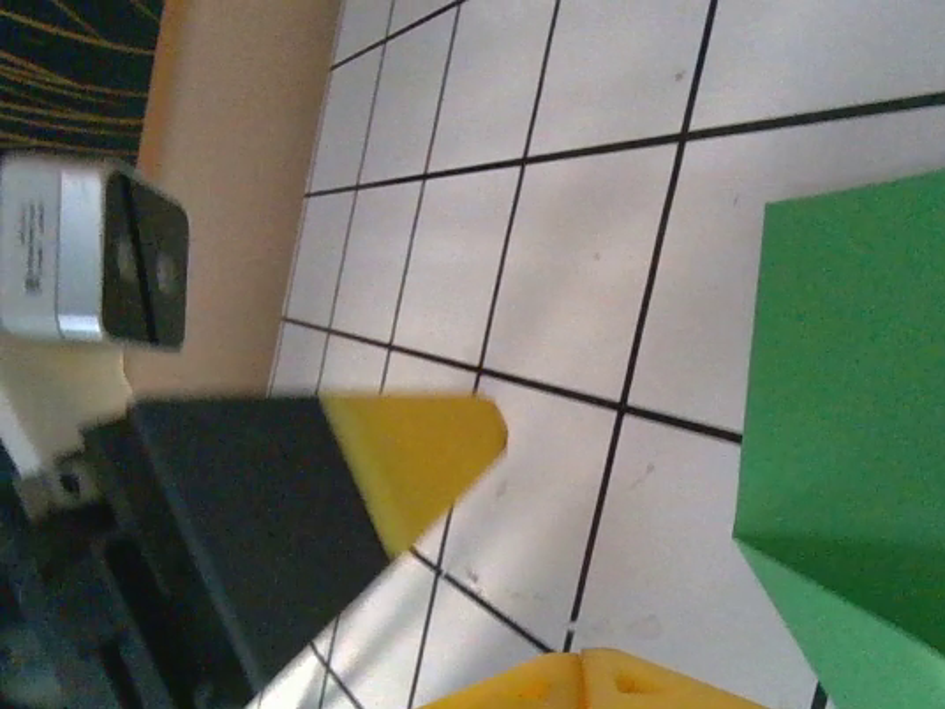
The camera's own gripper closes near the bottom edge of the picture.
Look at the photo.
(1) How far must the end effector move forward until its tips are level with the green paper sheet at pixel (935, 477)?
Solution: 8.2 cm
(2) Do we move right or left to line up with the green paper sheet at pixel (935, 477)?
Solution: Right
